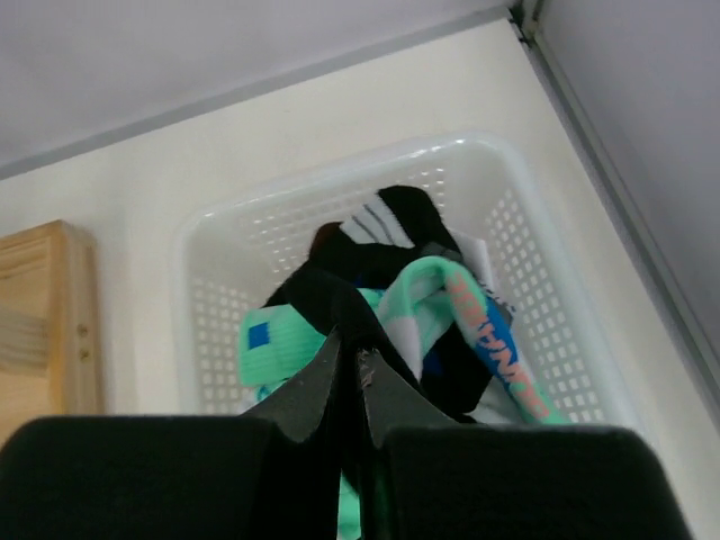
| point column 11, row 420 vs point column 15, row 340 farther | Point column 11, row 420 |
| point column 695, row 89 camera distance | 32.0 cm |
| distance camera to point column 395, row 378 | 9.7 cm |
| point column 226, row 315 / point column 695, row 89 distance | 39.2 cm |
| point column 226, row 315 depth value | 34.9 cm |
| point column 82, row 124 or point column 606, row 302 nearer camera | Point column 606, row 302 |
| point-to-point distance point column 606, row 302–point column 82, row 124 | 57.9 cm |
